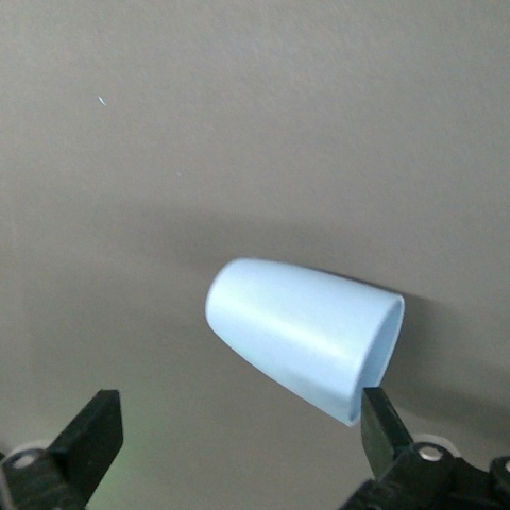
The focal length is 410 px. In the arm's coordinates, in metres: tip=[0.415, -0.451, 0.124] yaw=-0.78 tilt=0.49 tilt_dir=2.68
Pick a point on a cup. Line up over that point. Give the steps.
Cup: at (299, 334)
Where the gripper would land: (296, 357)
Error right in the picture ~ -0.001 m
Error up in the picture ~ 0.011 m
Picture right, in the arm's axes = (cos(yaw), sin(yaw)) = (cos(-0.78), sin(-0.78)) = (0.711, -0.703)
Picture up, in the arm's axes = (-sin(yaw), cos(yaw)) = (0.703, 0.711)
Move = error right * picture right + error up * picture up = -0.001 * (0.711, -0.703) + 0.011 * (0.703, 0.711) = (0.007, 0.009) m
Goal = tip + move = (0.415, -0.451) + (0.007, 0.009) = (0.422, -0.442) m
Length of the move = sqrt(0.007**2 + 0.009**2) = 0.011 m
Lined up to begin with (within 0.02 m)? 0.011 < 0.02, so yes
